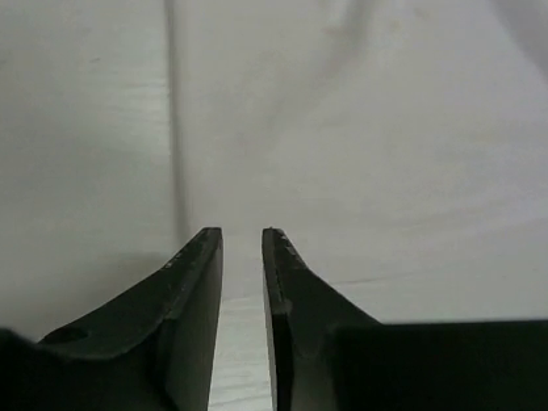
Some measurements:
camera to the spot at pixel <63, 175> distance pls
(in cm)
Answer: 16.8 centimeters
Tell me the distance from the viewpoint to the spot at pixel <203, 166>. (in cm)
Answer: 18.7 centimeters
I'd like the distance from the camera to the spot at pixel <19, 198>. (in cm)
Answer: 16.2 centimeters
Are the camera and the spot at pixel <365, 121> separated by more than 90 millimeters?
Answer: yes
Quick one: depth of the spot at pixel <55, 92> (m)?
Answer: 0.167 meters
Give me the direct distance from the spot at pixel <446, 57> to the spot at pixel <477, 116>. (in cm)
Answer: 3.1 centimeters
